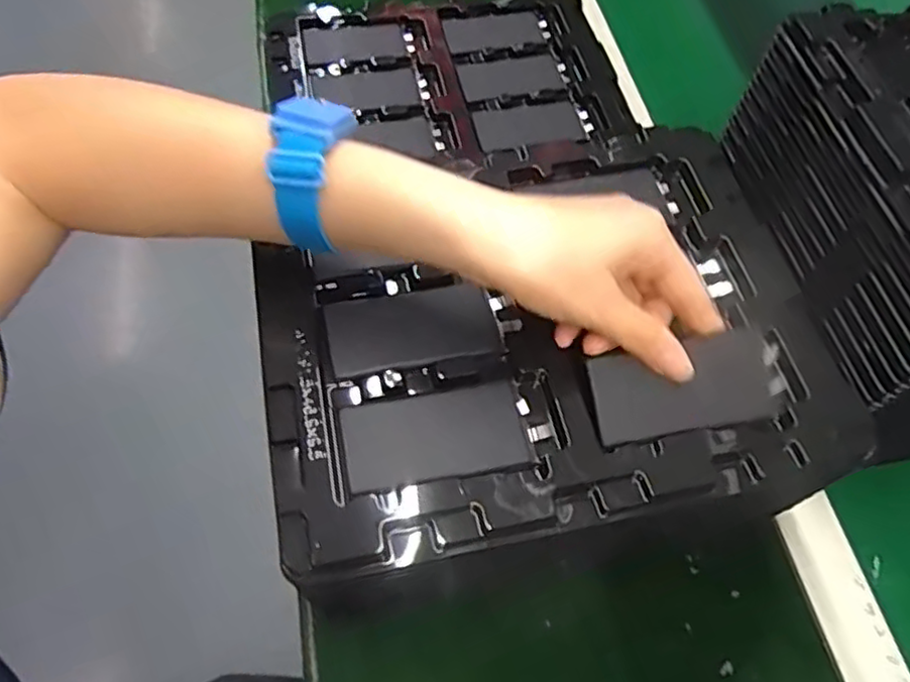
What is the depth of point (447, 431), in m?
0.308
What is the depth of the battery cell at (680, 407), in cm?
31.9
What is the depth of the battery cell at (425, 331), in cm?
34.0
